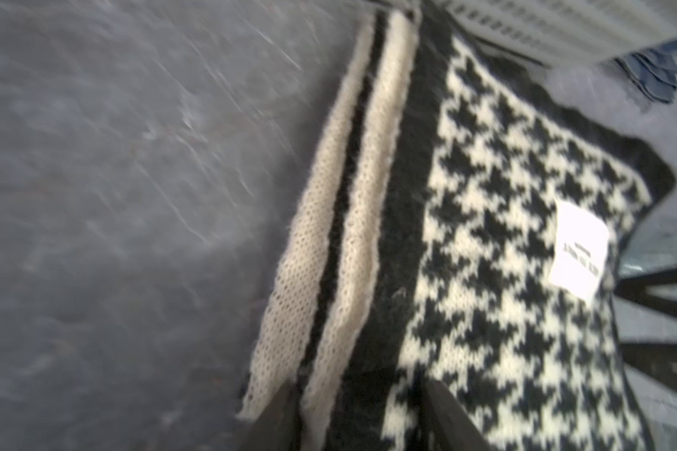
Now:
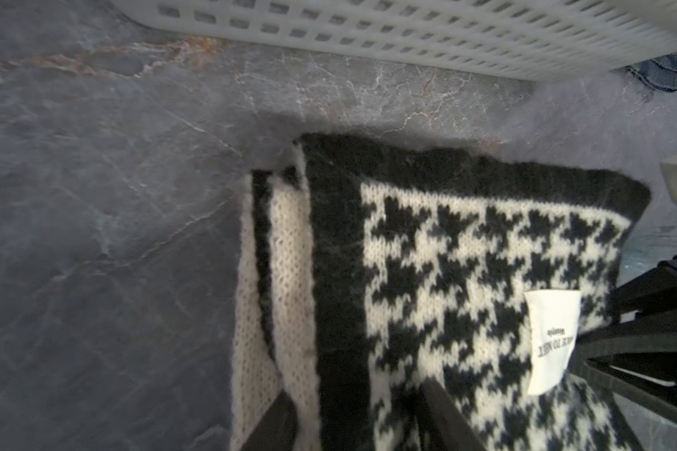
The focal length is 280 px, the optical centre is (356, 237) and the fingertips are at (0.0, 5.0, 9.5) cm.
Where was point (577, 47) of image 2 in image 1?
[593, 18]
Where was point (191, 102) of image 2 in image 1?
[264, 17]
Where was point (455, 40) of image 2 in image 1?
out of view
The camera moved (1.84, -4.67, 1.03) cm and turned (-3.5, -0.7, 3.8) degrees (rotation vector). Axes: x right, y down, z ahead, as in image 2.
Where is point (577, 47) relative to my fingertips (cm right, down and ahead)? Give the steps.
Match in image 1: (593, 18)
Lens distortion: small
Without the rotation = (593, 18) rotated by (3.5, 0.7, -3.8) degrees = (595, -30)
Shift in y = -30 − 47 = -77 px
Pixels from centre = -30 − 237 = -267 px
Depth = (focal length × move down − pixels from centre × move ahead) / shift = (280 × (-4.67) − (-267) × 1.03) / (-77) = (-1307.6 − (-275.01)) / (-77) = -1032.59 / (-77) = 13.4 cm
Right of the camera ≈ 10.6 cm
Down from the camera ≈ -8.5 cm
Offset = (right, down, depth) − fingertips = (10.6, -8.5, 13.4) − (0.0, 5.0, 9.5) = (10.6, -13.5, 3.9) cm
Is that point where the fingertips would close? no
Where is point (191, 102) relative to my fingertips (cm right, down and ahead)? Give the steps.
Match in image 1: (264, 17)
Lens distortion: small
Without the rotation = (264, 17) rotated by (3.5, 0.7, -3.8) degrees = (248, -4)
Shift in y = -4 − 102 = -106 px
Pixels from centre = -4 − 237 = -241 px
Depth = (focal length × move down − pixels from centre × move ahead) / shift = (280 × (-4.67) − (-241) × 1.03) / (-106) = (-1307.6 − (-248.23)) / (-106) = -1059.37 / (-106) = 10.0 cm
Right of the camera ≈ -5.9 cm
Down from the camera ≈ -4.6 cm
Offset = (right, down, depth) − fingertips = (-5.9, -4.6, 10.0) − (0.0, 5.0, 9.5) = (-5.9, -9.6, 0.5) cm
Is that point where the fingertips would close? no
